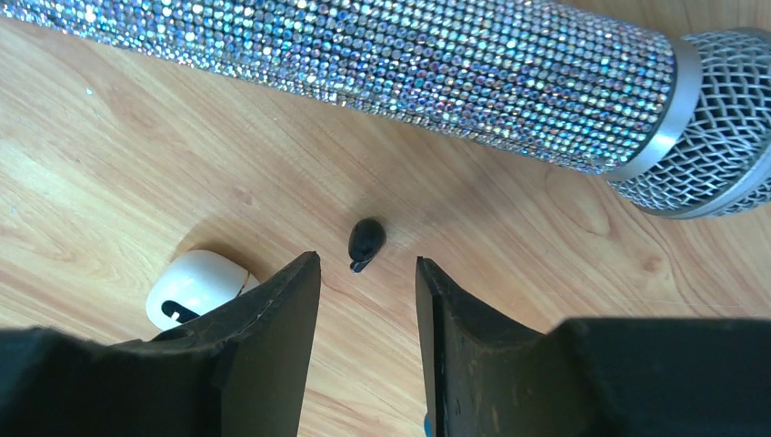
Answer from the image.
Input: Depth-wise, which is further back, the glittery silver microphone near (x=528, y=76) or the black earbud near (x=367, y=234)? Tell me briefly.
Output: The black earbud is more distant.
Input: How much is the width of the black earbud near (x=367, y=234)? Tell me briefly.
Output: 0.013m or so.
